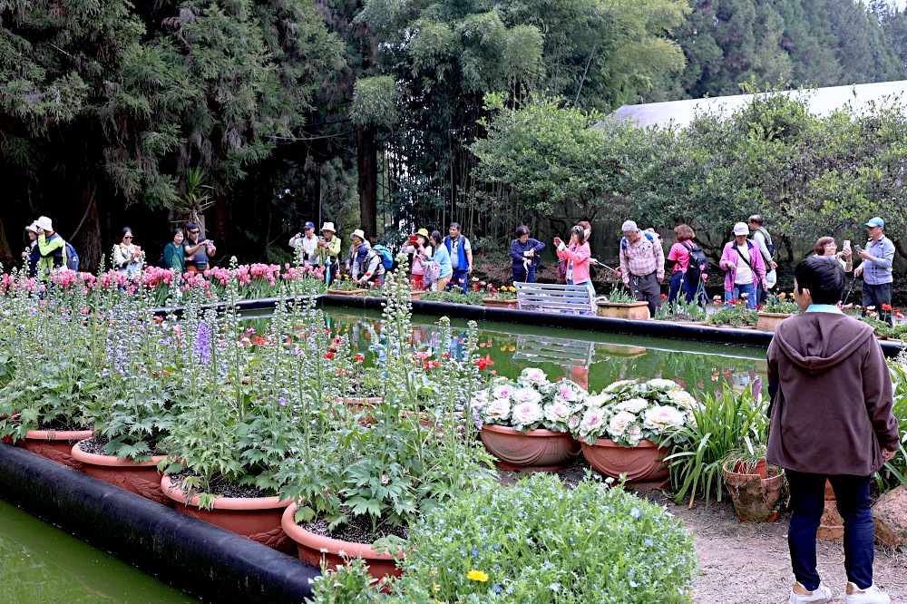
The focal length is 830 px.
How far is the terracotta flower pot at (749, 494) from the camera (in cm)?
387.9
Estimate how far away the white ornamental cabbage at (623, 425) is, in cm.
421.5
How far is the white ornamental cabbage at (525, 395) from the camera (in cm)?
461.7
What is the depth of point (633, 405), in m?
4.34
